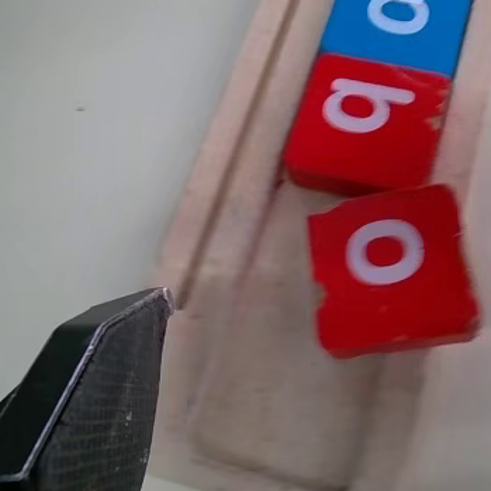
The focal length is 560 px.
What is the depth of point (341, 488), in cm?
10.8
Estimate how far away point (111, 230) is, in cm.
12.8
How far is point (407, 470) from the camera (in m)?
0.108
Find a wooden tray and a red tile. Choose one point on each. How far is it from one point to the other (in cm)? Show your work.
Wooden tray: at (270, 424), depth ≈ 11.3 cm
Red tile: at (389, 268), depth ≈ 11.0 cm
Difference across the image ≈ 4.0 cm
Depth difference = 11.3 − 11.0 = 0.3 cm
Total distance = √(difference across the image² + depth difference²) = √(4.0² + 0.3²) = 4.0 cm
